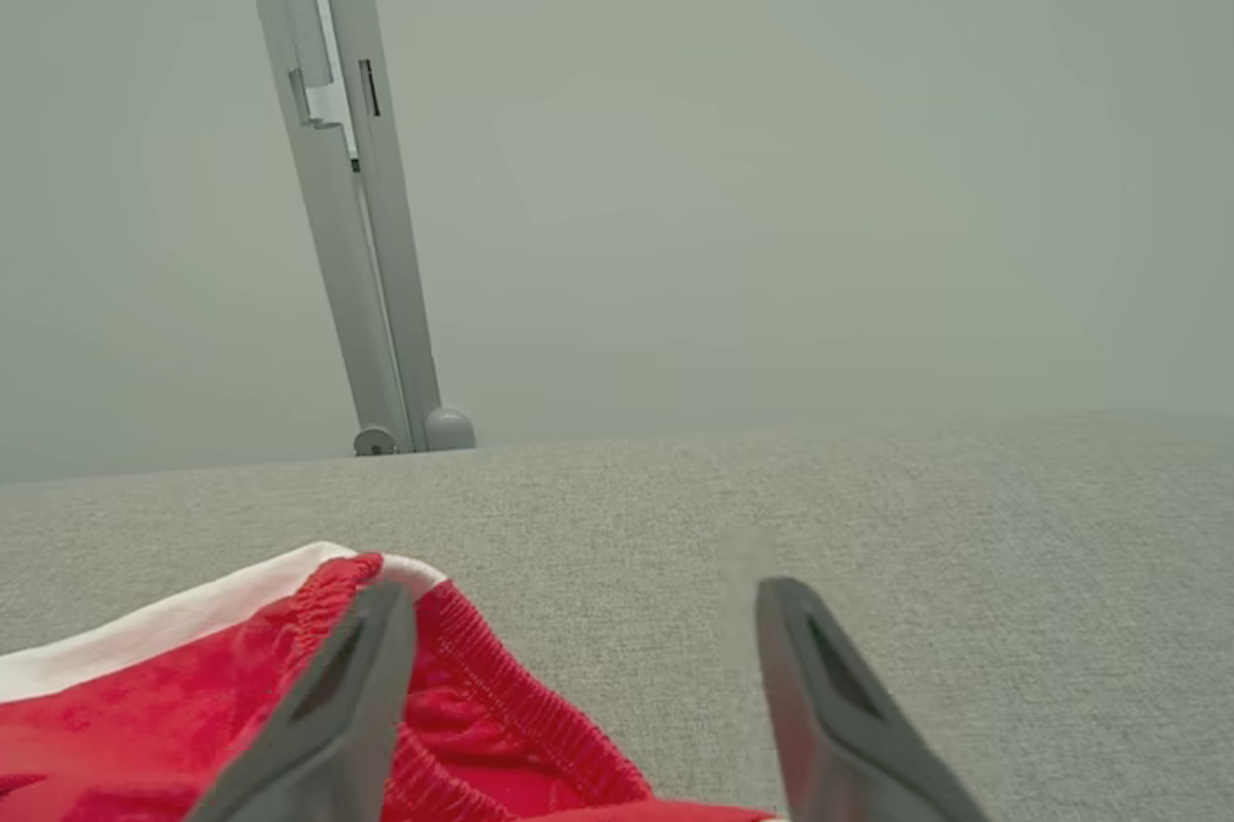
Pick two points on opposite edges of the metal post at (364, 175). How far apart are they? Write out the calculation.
Physical size ≈ 7.1 cm
Endpoints: (302, 189), (401, 168)
Size in pixels = √((401 - 302)² + (189 - 168)²) = 101 px
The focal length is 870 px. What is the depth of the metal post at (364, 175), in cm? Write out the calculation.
Distance = focal length × physical size / size in pixels = 870 × 7.1 / 101 = 61.2 cm
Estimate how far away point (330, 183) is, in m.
0.61
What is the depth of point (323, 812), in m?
0.08
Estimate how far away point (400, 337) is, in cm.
67.7
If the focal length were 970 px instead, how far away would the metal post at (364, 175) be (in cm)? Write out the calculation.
Distance = focal length × physical size / size in pixels = 970 × 7.1 / 101 = 68.2 cm
